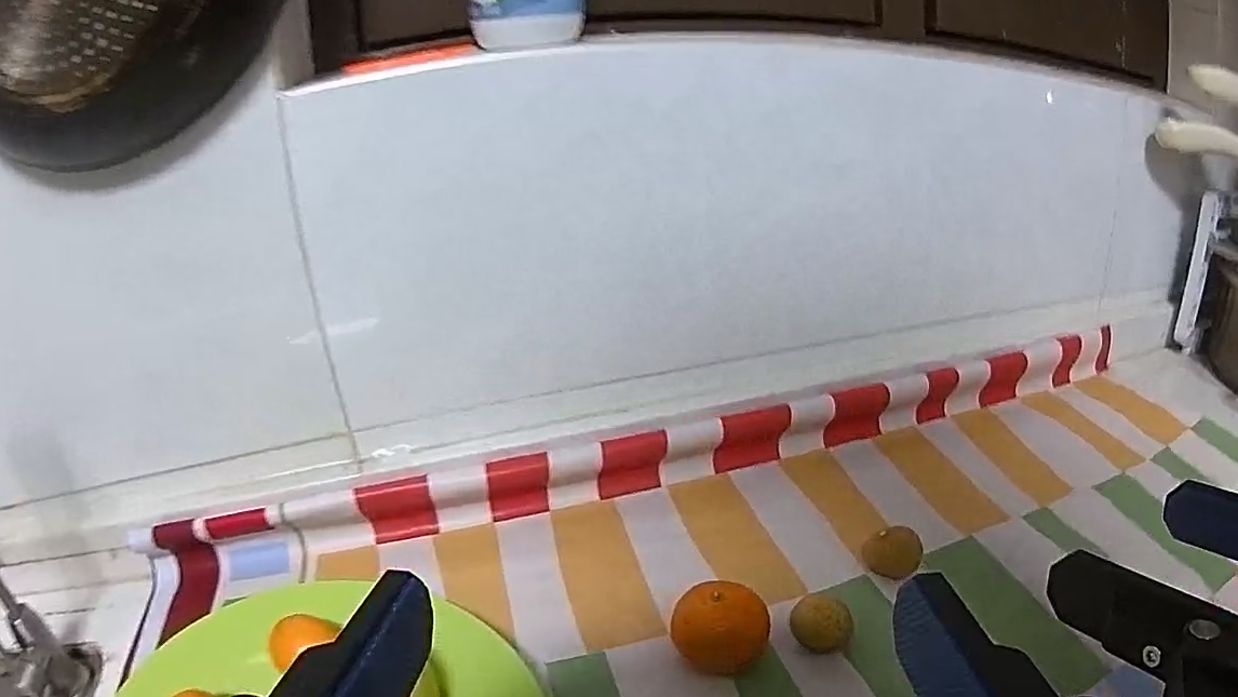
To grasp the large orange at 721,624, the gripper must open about 0.041 metres.
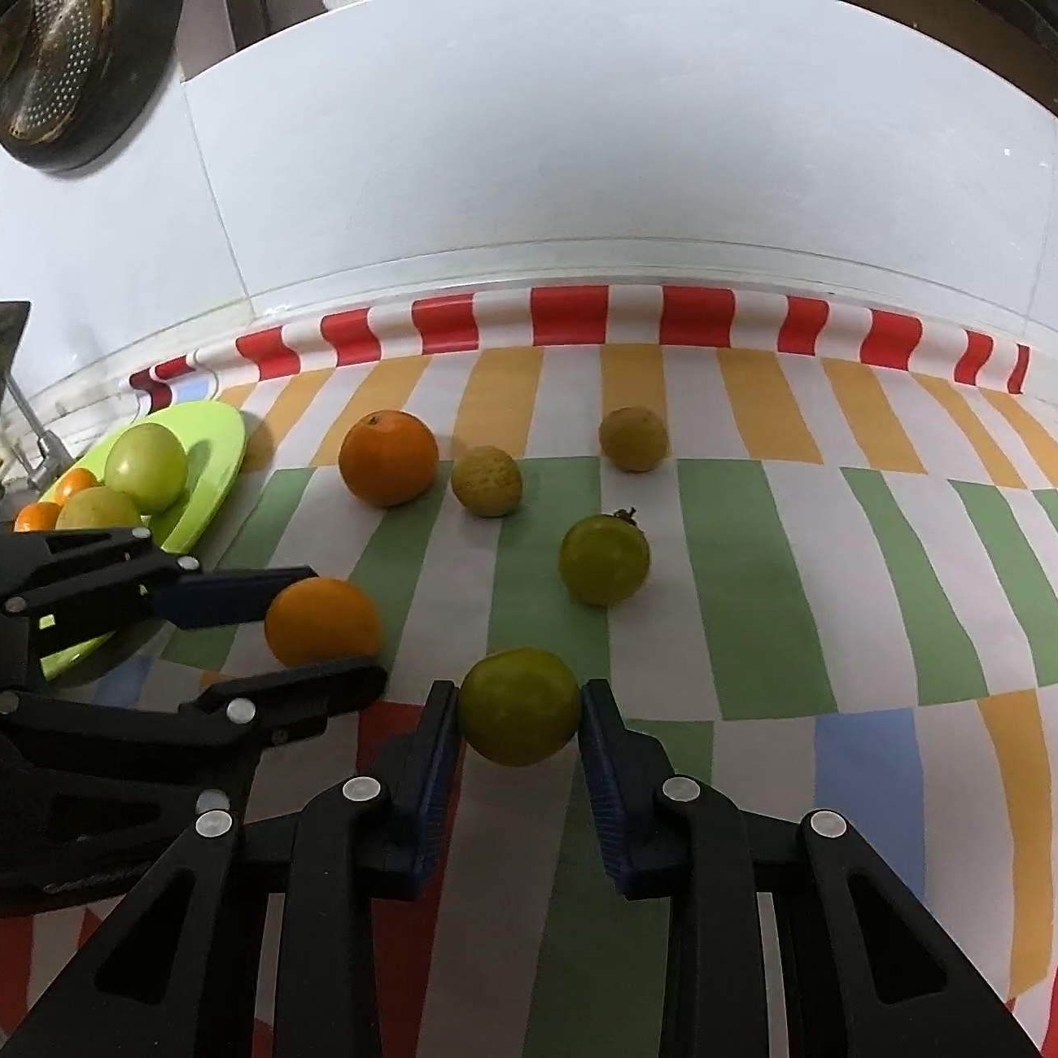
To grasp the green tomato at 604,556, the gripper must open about 0.029 metres.
